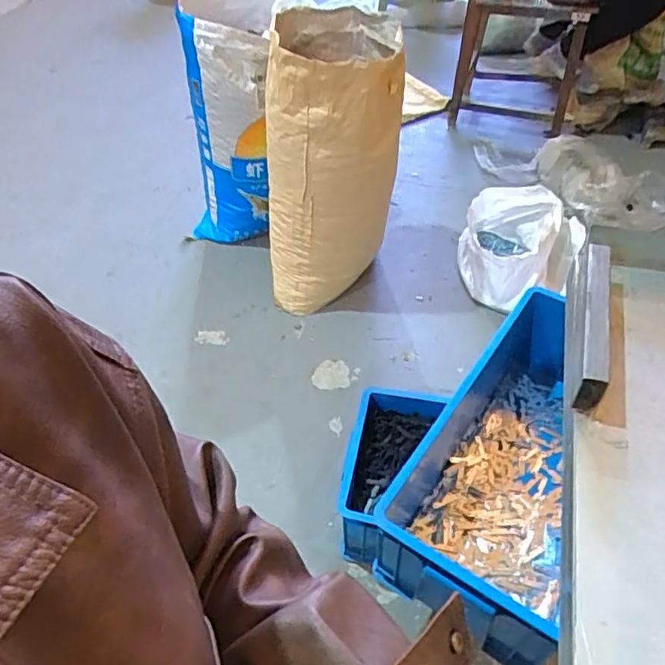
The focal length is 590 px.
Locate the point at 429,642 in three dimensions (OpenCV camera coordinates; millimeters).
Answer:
(51, 162, 305)

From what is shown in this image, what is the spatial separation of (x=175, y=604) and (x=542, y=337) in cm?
108.4

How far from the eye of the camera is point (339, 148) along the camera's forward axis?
1.346 meters

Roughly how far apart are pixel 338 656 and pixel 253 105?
1.457m

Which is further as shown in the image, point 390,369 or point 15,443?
point 390,369

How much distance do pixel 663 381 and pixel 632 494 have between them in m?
0.117

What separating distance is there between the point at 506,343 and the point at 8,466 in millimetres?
1112

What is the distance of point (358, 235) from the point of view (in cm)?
152.9

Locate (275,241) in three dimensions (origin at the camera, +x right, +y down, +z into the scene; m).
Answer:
(-0.158, -0.256, 1.646)

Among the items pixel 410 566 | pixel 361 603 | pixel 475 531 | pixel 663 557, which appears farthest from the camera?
pixel 475 531

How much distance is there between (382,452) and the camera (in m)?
1.200

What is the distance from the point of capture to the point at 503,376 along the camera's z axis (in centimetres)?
119.9

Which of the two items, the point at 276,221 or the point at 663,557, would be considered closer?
the point at 663,557

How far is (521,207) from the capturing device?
182.1 centimetres

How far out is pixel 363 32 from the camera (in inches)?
58.11

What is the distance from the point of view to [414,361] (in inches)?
61.72

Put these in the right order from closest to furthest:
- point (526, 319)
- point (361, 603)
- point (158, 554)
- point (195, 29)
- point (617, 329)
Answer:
1. point (158, 554)
2. point (361, 603)
3. point (617, 329)
4. point (526, 319)
5. point (195, 29)

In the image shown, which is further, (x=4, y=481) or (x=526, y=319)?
(x=526, y=319)

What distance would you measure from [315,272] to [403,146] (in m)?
1.082

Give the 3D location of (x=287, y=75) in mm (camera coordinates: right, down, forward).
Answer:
(-94, -546, 1252)

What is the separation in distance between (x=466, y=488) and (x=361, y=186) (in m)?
0.753

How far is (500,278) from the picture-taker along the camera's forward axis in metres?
1.683

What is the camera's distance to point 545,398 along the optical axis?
3.996ft
